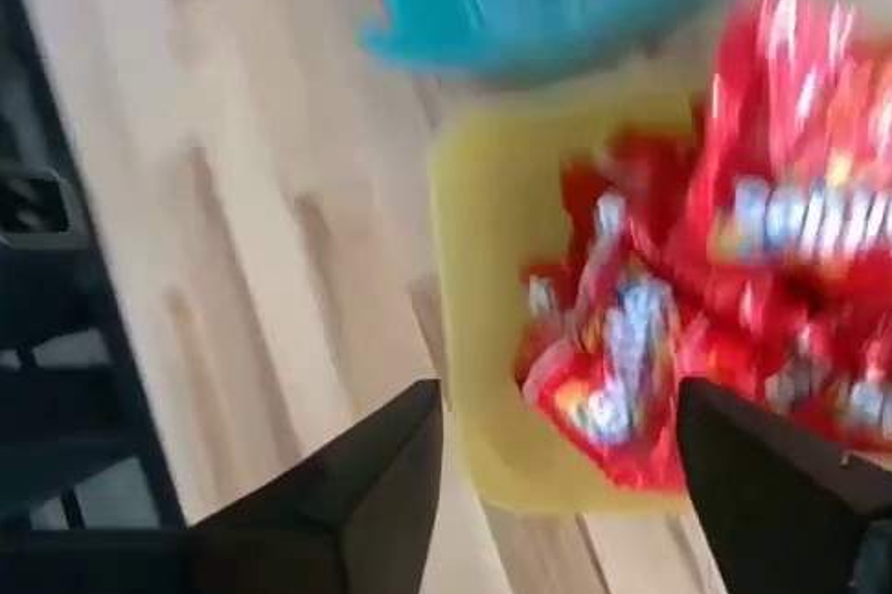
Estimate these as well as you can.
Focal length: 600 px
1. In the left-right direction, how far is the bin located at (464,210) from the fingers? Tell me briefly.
Close to 30 millimetres left.
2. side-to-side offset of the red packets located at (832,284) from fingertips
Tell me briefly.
76 millimetres right.
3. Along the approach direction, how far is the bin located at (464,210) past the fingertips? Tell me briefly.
147 millimetres more.
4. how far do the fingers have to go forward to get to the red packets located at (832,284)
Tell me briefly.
56 millimetres ahead.
